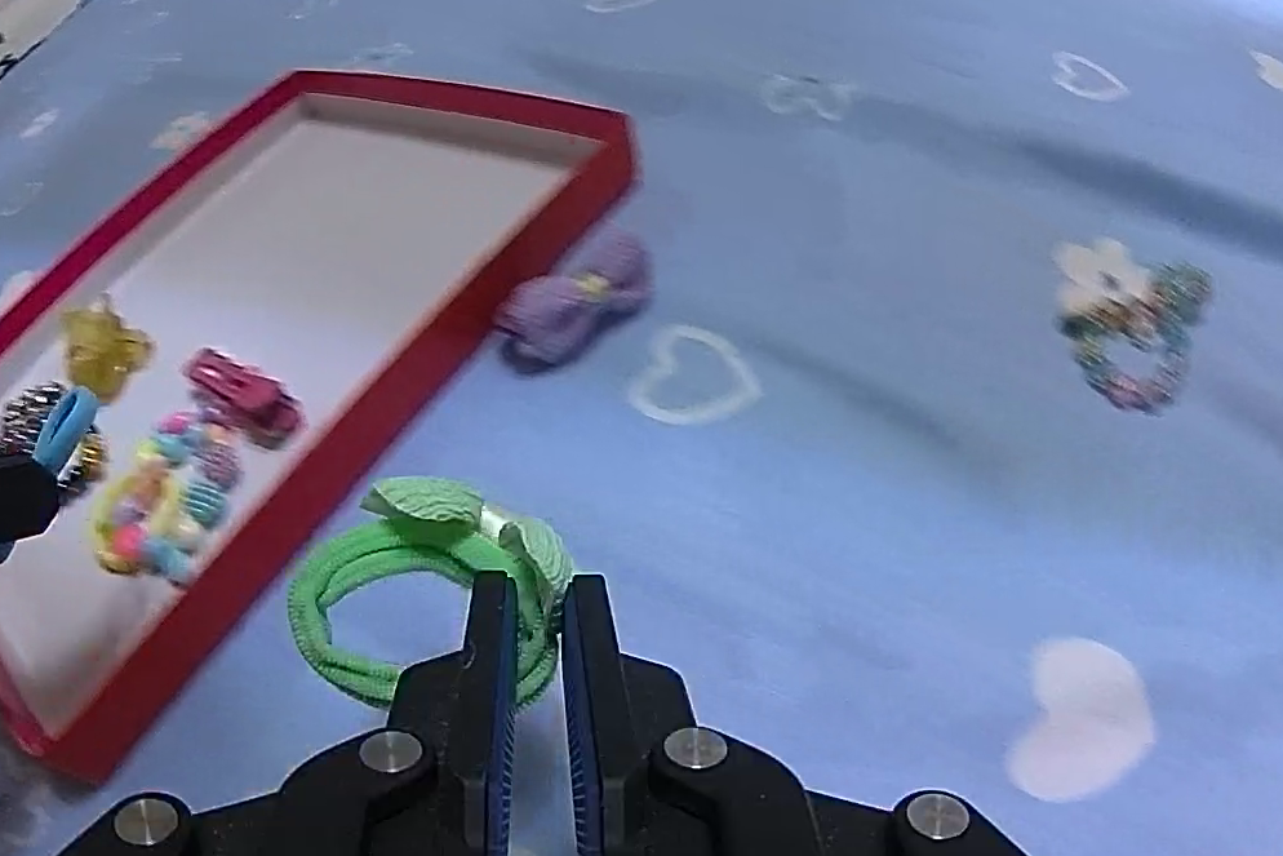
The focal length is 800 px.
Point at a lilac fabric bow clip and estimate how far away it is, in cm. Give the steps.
Location: (551, 316)
Endpoints: (506, 348), (647, 255)
Apparent span = √((647 - 506)² + (348 - 255)²) = 169 px
True span ≈ 5.3 cm
Distance from the camera = focal length · true span / apparent span = 800 · 5.3 / 169 = 25.1 cm
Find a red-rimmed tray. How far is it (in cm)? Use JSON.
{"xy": [343, 235], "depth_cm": 32.0}
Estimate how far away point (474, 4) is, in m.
0.438
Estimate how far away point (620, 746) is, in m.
0.075
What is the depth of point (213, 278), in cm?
32.6
